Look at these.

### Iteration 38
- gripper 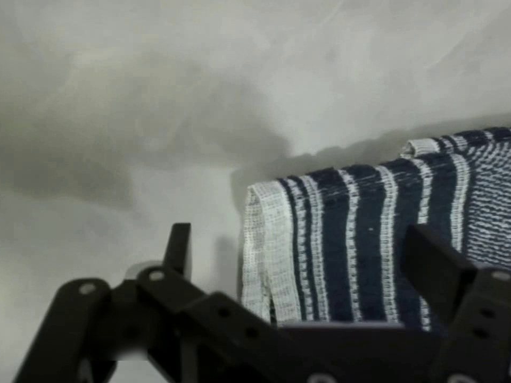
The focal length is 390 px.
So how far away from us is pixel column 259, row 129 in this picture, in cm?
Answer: 18.9
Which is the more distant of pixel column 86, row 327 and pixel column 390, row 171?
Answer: pixel column 390, row 171
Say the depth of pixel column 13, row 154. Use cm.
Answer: 15.7

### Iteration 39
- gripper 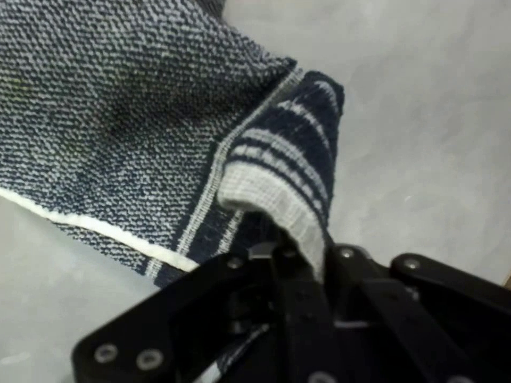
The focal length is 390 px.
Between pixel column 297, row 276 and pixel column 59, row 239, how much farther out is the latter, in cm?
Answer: 17.5
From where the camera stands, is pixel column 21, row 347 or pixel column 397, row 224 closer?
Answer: pixel column 21, row 347
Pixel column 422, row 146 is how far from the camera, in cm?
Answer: 40.8
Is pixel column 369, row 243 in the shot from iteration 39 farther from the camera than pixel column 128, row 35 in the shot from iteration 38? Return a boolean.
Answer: True
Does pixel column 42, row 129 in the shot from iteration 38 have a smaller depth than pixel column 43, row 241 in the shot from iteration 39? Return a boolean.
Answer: True
